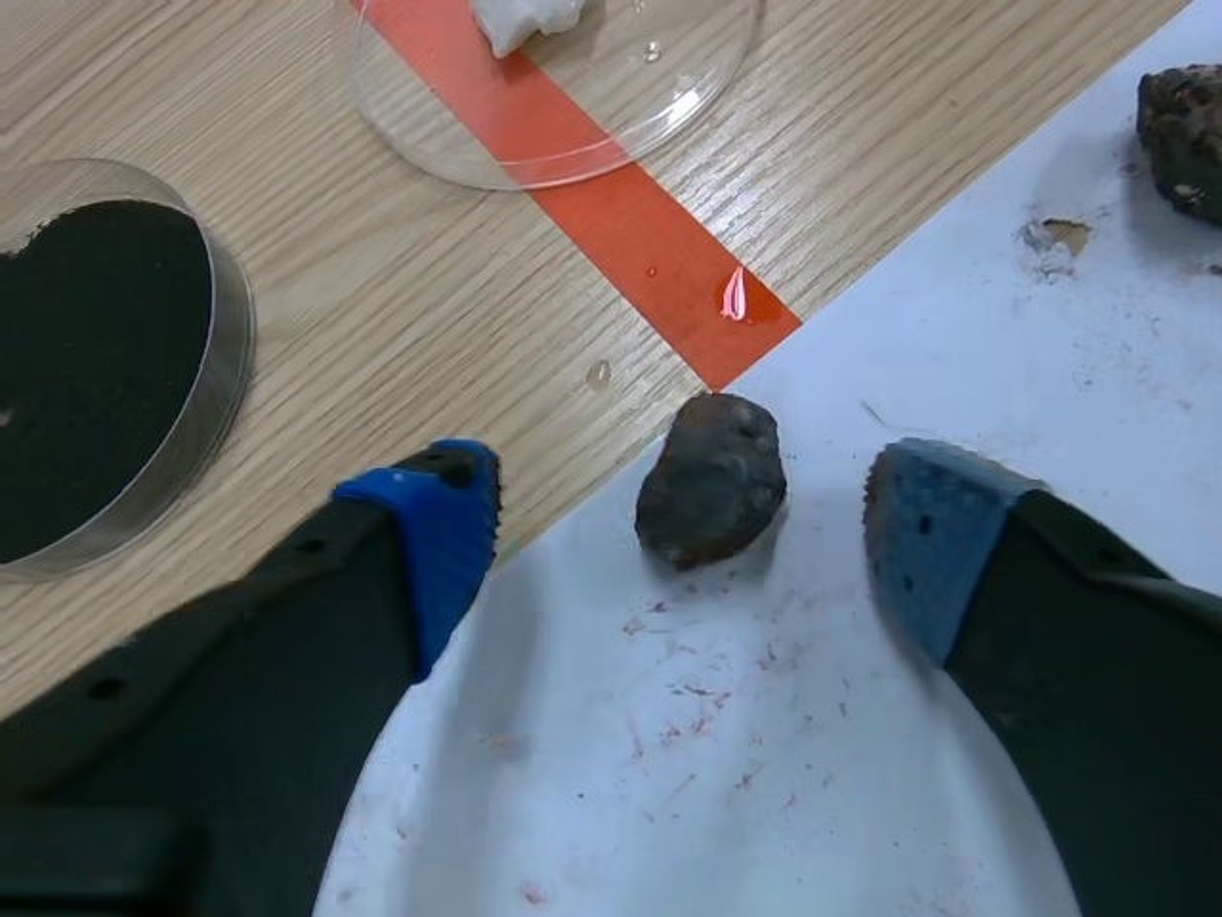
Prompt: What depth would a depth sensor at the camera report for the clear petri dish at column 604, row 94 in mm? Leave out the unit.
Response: 154

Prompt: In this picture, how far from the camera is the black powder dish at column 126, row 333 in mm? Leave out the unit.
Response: 153

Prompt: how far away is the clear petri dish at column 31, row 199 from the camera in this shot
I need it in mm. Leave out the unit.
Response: 173

